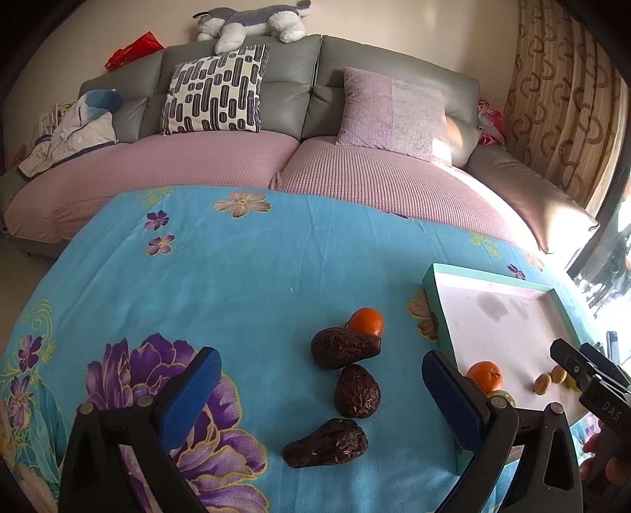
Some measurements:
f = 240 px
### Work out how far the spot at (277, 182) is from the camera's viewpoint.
roughly 492 millimetres

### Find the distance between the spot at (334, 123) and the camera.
roughly 789 millimetres

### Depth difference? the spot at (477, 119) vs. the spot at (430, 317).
roughly 561 millimetres

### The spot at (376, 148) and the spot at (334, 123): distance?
roughly 248 millimetres

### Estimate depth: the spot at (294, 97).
roughly 754 millimetres

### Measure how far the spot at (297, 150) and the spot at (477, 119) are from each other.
roughly 929 millimetres

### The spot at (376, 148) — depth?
roughly 670 millimetres

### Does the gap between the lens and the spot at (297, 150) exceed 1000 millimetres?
no

